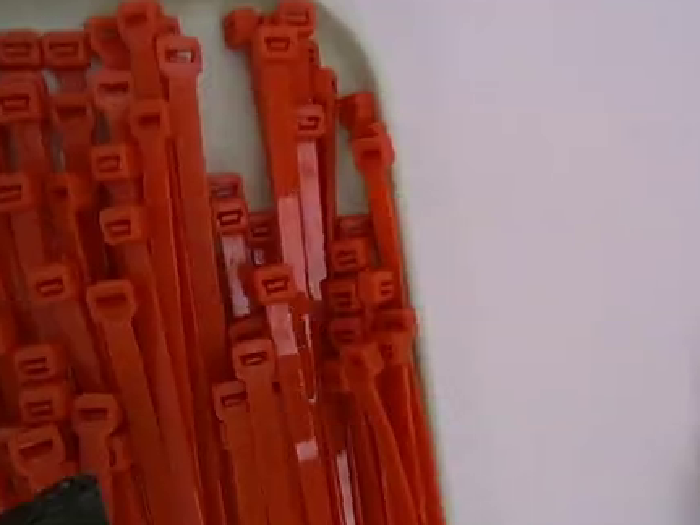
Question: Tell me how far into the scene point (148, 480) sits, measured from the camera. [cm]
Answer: 14.6 cm

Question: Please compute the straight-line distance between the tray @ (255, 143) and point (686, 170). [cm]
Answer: 15.1 cm

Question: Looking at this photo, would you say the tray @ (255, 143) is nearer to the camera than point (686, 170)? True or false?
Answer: true

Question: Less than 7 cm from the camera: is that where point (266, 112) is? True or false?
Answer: false

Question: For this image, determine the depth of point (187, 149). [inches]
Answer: 5.8 in

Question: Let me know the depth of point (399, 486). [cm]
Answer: 15.8 cm

